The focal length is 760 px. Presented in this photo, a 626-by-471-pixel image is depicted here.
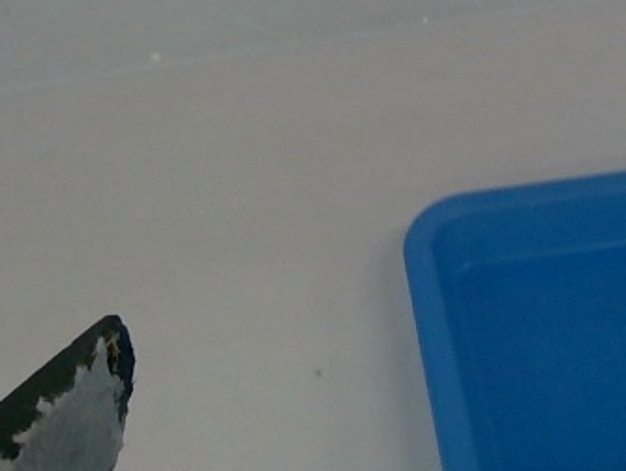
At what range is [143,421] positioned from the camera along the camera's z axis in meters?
0.36

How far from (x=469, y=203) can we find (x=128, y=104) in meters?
0.27

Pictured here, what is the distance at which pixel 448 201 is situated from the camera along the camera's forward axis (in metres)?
0.38

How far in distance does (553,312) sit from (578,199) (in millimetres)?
57

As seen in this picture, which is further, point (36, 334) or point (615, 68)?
point (615, 68)

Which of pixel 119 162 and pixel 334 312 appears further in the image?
pixel 119 162

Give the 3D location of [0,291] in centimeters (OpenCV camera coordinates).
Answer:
(-16.5, 2.9, 42.4)

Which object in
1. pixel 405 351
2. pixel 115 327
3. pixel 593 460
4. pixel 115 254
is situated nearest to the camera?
pixel 115 327

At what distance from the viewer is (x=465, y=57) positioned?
0.52 meters

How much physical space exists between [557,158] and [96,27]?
0.34 metres

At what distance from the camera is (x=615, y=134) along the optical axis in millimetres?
439

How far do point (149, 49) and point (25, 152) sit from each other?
0.383 ft

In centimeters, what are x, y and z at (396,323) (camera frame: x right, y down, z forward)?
(4.1, 4.2, 36.9)

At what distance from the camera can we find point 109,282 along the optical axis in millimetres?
417

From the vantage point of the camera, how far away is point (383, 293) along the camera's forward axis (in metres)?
0.38

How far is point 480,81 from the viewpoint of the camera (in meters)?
0.49

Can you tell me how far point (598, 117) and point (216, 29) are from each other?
278 millimetres

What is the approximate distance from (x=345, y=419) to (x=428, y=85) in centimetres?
24.8

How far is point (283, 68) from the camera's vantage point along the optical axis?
1.762ft

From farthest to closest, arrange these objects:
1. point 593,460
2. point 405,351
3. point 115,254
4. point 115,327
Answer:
point 115,254, point 405,351, point 593,460, point 115,327

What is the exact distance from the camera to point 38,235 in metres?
0.45

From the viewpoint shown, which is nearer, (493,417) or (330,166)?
(493,417)

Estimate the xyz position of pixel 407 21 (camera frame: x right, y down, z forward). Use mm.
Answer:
(71, -160, 555)
